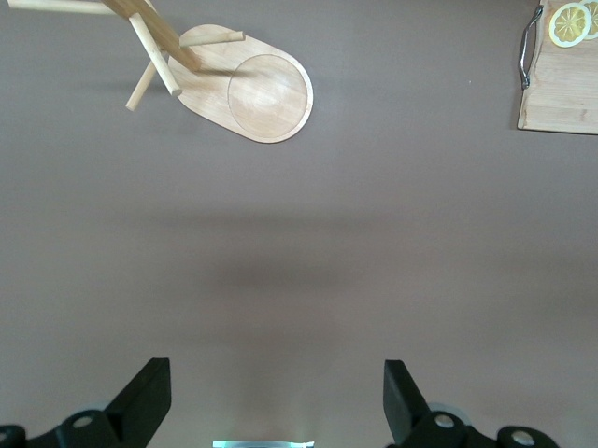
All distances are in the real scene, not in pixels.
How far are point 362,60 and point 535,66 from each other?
266 mm

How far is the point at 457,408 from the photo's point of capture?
713 millimetres

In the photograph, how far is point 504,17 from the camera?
1.762ft

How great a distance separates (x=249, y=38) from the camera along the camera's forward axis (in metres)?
0.516

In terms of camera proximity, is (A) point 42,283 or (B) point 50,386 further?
(B) point 50,386

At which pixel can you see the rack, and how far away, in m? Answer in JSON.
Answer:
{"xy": [247, 89], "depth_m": 0.536}

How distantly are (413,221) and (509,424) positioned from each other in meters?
0.490

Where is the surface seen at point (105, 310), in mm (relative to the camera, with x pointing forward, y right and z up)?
(615, -336, -141)

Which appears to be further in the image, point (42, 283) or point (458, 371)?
point (458, 371)

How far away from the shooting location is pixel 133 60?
0.520 m

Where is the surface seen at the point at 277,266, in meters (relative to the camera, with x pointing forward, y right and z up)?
(0.614, -0.042, -0.065)

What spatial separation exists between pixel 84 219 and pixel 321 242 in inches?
15.09

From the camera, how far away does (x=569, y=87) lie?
0.555 metres

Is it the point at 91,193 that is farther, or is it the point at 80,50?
the point at 91,193

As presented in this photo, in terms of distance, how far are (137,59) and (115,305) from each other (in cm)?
39.7

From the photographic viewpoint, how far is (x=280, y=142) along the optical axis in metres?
0.562

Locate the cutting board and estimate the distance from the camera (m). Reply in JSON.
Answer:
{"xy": [561, 94], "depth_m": 0.557}

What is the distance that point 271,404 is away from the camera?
2.245 ft

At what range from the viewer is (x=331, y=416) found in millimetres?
700
